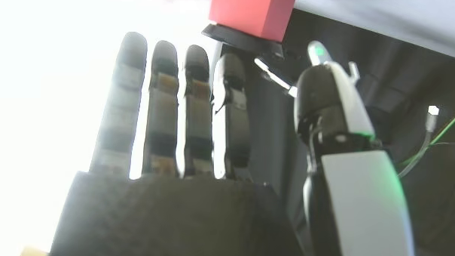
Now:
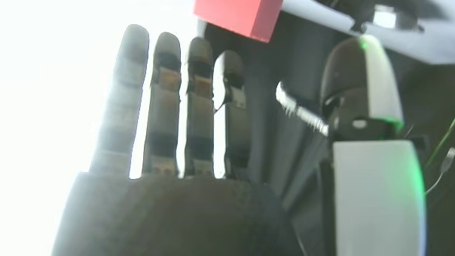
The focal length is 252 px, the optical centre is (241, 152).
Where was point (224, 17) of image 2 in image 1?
[237, 20]
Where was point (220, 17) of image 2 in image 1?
[232, 21]
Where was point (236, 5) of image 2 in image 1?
[247, 9]
